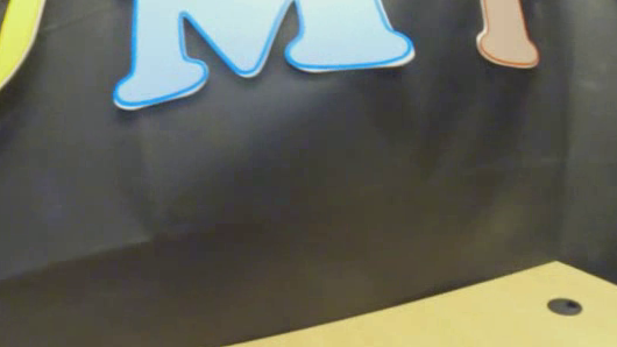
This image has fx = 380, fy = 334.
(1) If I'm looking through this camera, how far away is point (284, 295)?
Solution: roughly 50.2 cm
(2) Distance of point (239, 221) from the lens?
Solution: roughly 48.1 cm
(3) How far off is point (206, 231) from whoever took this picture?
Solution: roughly 47.4 cm
